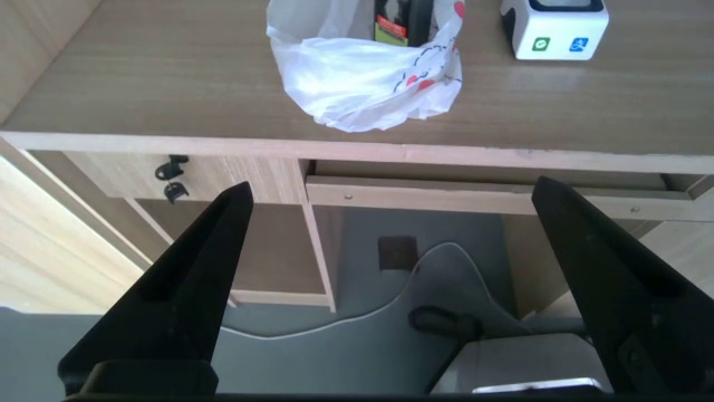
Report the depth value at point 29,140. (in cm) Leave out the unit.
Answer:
40.9
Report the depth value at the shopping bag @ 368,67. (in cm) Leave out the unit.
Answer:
34.2
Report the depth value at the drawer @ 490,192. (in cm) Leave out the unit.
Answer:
47.4
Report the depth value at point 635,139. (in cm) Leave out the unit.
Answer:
39.5
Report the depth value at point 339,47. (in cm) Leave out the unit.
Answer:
33.4
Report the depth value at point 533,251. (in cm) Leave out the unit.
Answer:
90.1
